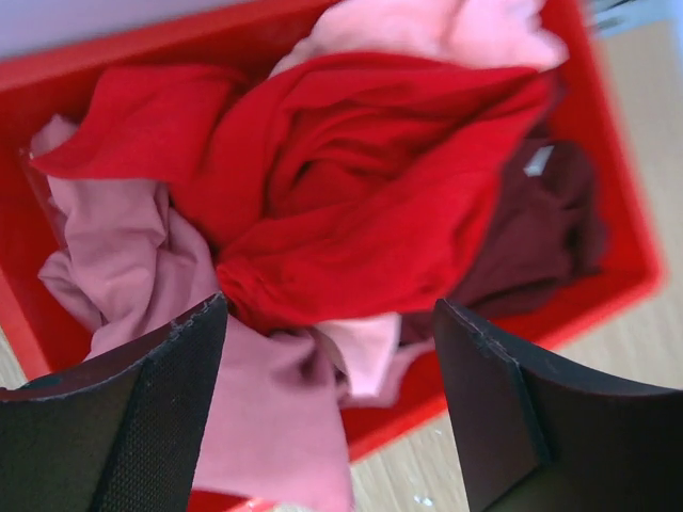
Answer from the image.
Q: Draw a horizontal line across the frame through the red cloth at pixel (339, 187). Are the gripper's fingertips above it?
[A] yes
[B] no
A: B
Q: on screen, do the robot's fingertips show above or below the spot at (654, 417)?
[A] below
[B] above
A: B
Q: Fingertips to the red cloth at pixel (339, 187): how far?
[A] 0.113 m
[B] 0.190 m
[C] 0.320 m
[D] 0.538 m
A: A
